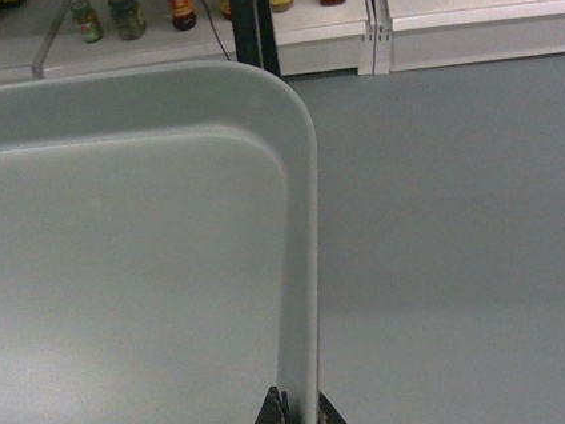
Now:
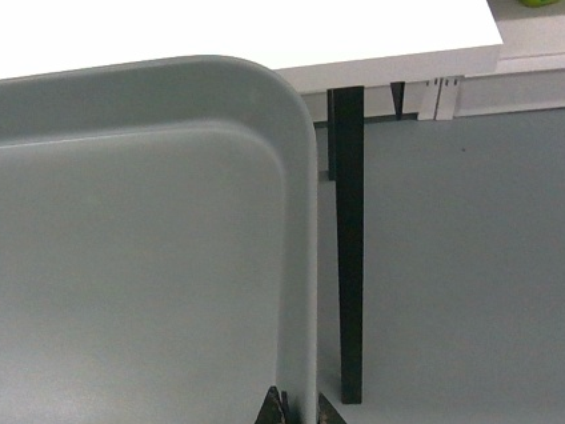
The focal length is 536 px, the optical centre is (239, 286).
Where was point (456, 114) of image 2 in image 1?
[392, 68]
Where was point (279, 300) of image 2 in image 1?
moved
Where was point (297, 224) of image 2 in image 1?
moved
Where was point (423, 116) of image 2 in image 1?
[362, 71]
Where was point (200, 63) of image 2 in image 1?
moved
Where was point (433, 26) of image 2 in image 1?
out of view
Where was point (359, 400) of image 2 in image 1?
hidden
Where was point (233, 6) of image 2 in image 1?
out of view
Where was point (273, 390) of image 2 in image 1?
on the gripper
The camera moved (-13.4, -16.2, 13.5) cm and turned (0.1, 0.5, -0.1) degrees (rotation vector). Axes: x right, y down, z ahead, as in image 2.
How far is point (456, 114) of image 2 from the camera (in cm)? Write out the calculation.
Match in image 1: (392, 68)
Lens distortion: small
Without the rotation = (392, 68) rotated by (-0.1, -0.5, 0.1) degrees = (387, 70)
Disparity in x = 387 - 456 = -69 px
Pixels from centre = 387 - 239 = 148 px
Depth = (focal length * move right - pixels from centre * move ahead) / disparity = (536 * (-13.4) - 148 * 13.5) / (-69) = (-7182.4 - 1998) / (-69) = -9180.4 / (-69) = 133.0 cm
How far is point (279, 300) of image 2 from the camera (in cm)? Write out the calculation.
Match in image 1: it moved, so can't triangulate
Depth by eye ~ 11.4 cm
